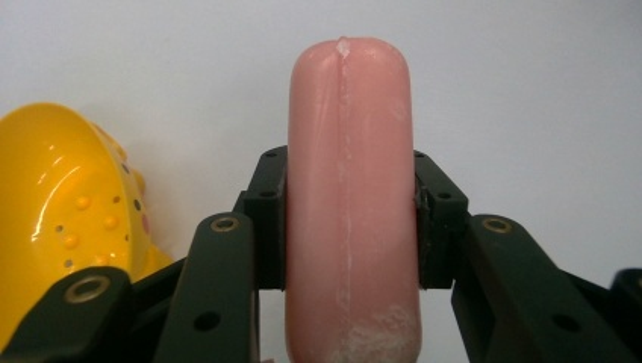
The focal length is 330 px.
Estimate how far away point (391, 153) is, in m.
0.08
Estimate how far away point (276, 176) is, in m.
0.09
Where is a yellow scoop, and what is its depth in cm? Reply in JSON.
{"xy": [74, 223], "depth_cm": 17.7}
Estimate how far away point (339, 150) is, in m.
0.08
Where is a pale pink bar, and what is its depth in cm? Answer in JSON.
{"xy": [353, 324], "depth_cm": 7.4}
